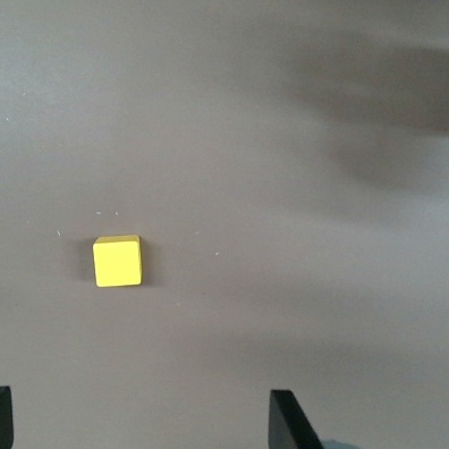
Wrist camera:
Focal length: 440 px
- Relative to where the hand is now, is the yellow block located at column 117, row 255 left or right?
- left
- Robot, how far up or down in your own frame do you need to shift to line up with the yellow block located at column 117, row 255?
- up: 7 mm
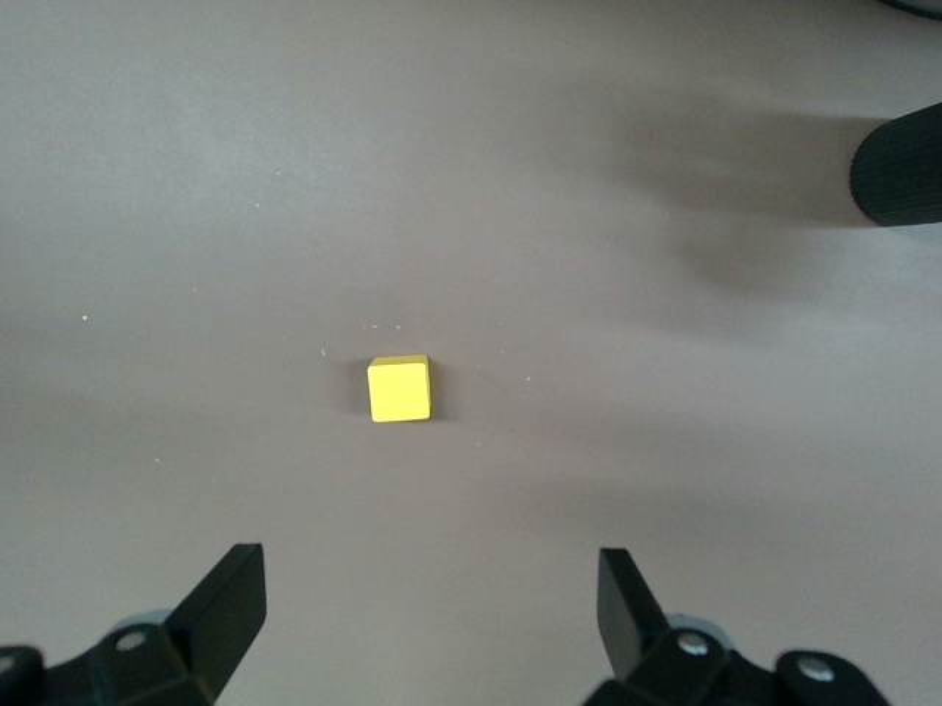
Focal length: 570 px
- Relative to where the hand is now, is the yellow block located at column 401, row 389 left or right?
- left
